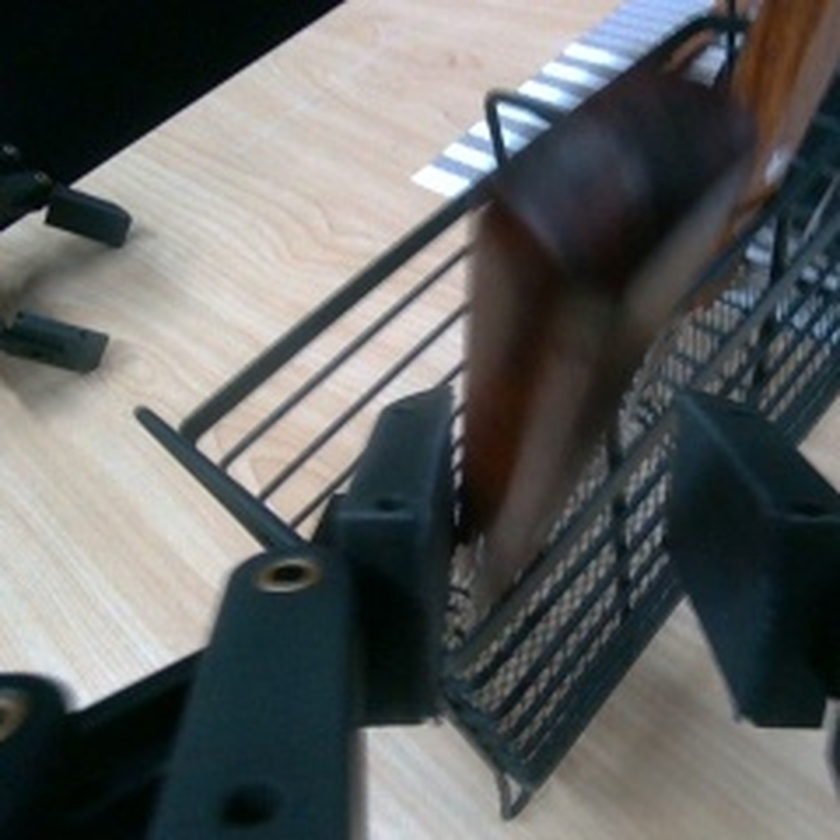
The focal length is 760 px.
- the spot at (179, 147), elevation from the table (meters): 0.000
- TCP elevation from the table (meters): 0.148
